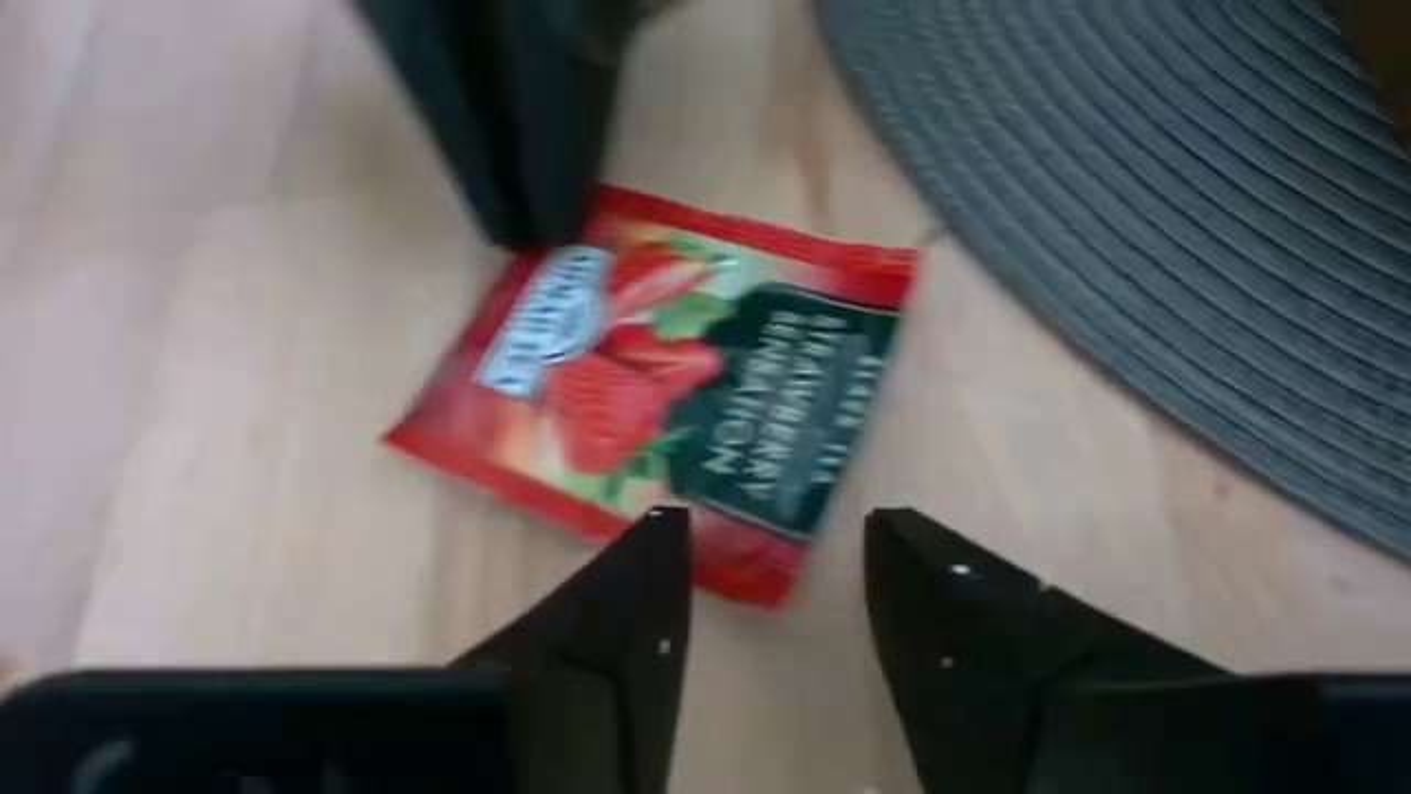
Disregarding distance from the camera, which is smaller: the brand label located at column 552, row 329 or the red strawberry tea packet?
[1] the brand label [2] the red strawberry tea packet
[1]
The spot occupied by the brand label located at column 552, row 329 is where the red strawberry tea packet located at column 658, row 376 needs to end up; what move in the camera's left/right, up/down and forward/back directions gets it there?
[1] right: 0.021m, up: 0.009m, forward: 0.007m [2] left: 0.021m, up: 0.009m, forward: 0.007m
[2]
